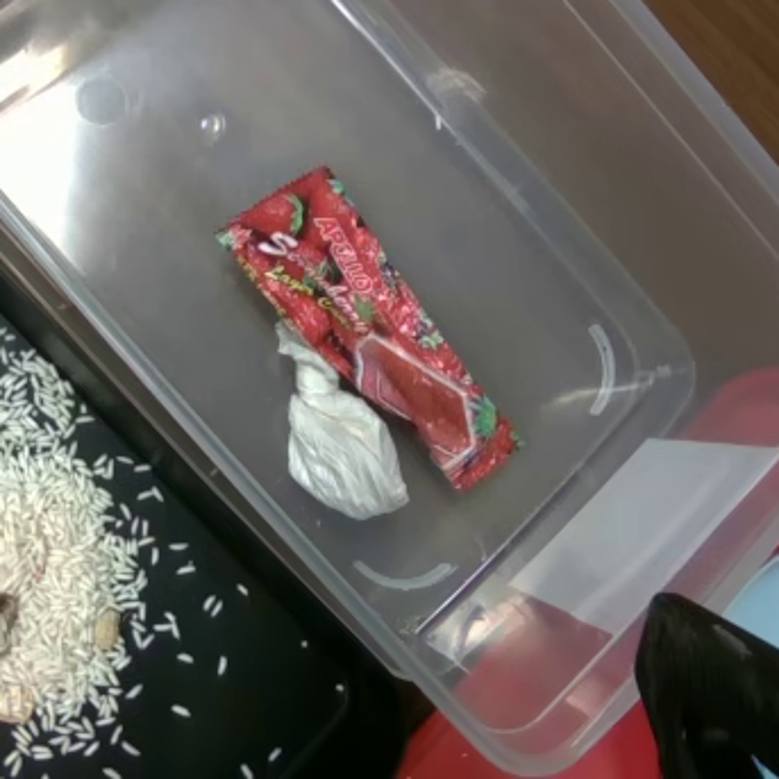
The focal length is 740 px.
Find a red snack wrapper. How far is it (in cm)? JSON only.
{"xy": [303, 246], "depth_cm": 28.2}
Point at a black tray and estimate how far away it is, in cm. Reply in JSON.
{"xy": [314, 687], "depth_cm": 28.1}
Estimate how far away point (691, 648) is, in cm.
8.3
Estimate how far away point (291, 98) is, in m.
0.31
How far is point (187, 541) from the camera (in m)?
0.28
